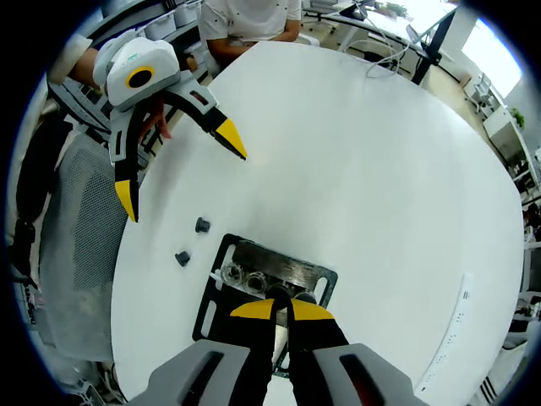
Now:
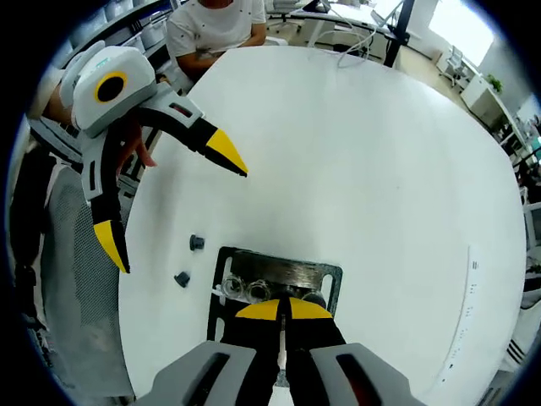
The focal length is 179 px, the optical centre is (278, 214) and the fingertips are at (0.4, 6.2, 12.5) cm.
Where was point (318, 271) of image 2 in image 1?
[314, 273]
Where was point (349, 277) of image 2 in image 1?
[344, 282]
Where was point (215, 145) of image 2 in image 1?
[223, 132]
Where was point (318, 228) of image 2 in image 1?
[321, 231]
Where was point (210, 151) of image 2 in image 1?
[218, 136]
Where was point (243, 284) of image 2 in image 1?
[241, 273]
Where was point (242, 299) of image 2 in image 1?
[238, 287]
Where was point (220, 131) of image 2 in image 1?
[229, 121]
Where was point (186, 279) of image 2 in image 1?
[186, 259]
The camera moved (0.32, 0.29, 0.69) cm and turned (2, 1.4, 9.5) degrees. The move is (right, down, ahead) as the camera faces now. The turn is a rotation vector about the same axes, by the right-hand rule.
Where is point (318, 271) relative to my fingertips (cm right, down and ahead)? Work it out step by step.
Same point in image 1: (314, 273)
Lens distortion: small
With the camera's turn undone = (314, 273) rotated by (-2, -1.4, -9.5) degrees = (320, 273)
Shift in x = 320 - 318 = 2 px, too small to triangulate
Depth: about 14.4 cm
Right of the camera: about 3.4 cm
Down from the camera: about 4.9 cm
From the fingertips = (right, down, depth) - fingertips = (3.4, 4.9, 14.4) - (0.4, 6.2, 12.5) = (3.0, -1.3, 1.9) cm
Between the fingers? no
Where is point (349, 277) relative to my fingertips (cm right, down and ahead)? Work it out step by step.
Same point in image 1: (344, 282)
Lens distortion: small
With the camera's turn undone = (344, 282) rotated by (-2, -1.4, -9.5) degrees = (351, 277)
Shift in x = 351 - 349 = 2 px, too small to triangulate
Depth: about 18.0 cm
Right of the camera: about 7.9 cm
Down from the camera: about 7.0 cm
From the fingertips = (right, down, depth) - fingertips = (7.9, 7.0, 18.0) - (0.4, 6.2, 12.5) = (7.5, 0.8, 5.5) cm
Between the fingers? no
